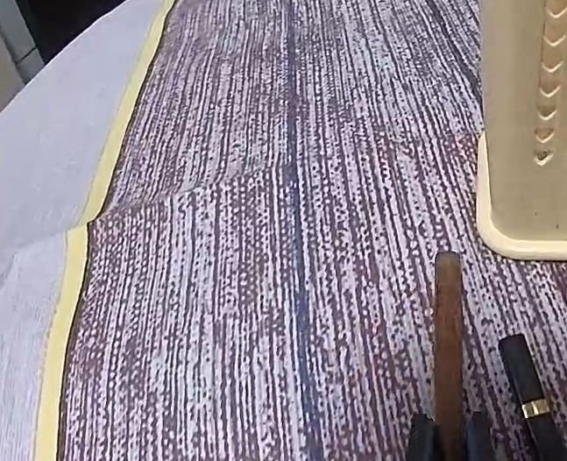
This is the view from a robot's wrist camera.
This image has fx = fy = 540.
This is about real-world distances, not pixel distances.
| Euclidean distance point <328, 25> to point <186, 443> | 22.0 cm |
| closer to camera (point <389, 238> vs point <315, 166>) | point <389, 238> |
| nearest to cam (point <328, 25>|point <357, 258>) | point <357, 258> |
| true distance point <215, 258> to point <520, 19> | 12.2 cm |
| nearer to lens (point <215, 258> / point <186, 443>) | point <186, 443> |
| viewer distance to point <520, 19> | 9.4 cm |
